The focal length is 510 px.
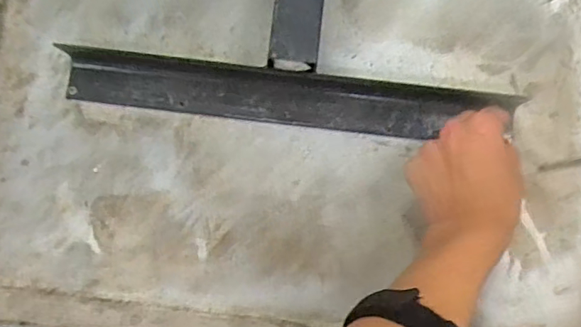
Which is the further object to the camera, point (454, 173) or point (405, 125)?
point (405, 125)

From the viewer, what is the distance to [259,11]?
1.564 feet

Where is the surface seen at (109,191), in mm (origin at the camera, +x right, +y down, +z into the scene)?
(-160, 25, 452)

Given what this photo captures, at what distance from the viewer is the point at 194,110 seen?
0.464 meters

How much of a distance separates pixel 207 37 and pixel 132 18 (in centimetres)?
7.1

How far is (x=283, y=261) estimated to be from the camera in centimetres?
44.3

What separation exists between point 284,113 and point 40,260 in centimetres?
24.8

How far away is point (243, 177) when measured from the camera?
1.489 feet

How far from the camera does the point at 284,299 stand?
438mm

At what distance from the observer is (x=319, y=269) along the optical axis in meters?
0.443

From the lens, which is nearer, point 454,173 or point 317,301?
point 454,173

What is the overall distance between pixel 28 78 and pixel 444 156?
37.6 centimetres

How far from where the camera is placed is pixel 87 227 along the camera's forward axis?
447 mm

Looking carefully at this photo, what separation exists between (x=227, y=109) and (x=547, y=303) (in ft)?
1.066

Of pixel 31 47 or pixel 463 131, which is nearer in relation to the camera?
pixel 463 131

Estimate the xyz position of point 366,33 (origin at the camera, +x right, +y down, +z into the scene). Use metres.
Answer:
(0.070, -0.121, 0.475)

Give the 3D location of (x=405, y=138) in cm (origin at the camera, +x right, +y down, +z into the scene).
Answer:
(10.3, -2.3, 45.8)

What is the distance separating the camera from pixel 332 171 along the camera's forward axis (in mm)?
455

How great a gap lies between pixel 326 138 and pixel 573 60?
0.789ft

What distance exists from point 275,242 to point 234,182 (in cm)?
6.4

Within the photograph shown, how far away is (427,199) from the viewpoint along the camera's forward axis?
1.272 feet
